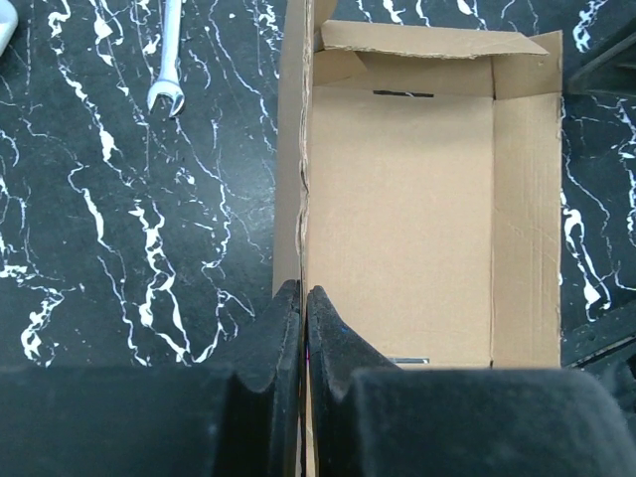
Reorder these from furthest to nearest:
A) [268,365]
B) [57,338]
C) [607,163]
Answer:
1. [607,163]
2. [57,338]
3. [268,365]

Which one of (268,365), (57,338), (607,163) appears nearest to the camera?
(268,365)

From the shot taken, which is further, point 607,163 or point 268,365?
point 607,163

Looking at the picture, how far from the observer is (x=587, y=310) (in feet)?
1.40

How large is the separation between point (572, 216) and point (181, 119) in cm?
39.2

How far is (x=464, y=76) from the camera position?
401mm

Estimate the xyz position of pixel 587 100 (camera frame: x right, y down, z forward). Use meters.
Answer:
(0.271, -0.138, 0.433)

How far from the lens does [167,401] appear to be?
0.03 meters

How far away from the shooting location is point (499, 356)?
40.7 centimetres

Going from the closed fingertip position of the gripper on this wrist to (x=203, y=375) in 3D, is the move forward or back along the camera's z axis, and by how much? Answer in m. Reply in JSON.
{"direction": "back", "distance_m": 0.114}

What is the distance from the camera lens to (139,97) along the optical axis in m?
0.40

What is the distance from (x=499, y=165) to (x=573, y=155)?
83 millimetres

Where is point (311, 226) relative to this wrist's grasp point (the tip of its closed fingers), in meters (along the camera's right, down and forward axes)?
(-0.001, -0.031, 0.252)

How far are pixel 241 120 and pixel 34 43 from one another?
0.676ft

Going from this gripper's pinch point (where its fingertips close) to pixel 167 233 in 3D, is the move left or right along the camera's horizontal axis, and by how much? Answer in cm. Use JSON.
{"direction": "left", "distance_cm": 13.5}

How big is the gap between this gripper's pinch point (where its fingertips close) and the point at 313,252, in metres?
0.25

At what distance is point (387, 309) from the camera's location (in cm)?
40.4

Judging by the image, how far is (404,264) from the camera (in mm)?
407

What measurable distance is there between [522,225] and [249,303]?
0.864ft

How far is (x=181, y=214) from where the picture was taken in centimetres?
39.7

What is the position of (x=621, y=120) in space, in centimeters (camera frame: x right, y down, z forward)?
(30.6, -11.9, 43.5)

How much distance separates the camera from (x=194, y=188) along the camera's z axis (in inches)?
15.72

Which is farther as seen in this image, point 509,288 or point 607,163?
point 607,163

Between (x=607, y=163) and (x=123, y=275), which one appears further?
(x=607, y=163)

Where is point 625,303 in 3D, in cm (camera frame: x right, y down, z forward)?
(30.6, 6.5, 42.9)

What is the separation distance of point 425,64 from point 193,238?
267 millimetres

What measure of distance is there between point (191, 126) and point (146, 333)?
19.6cm
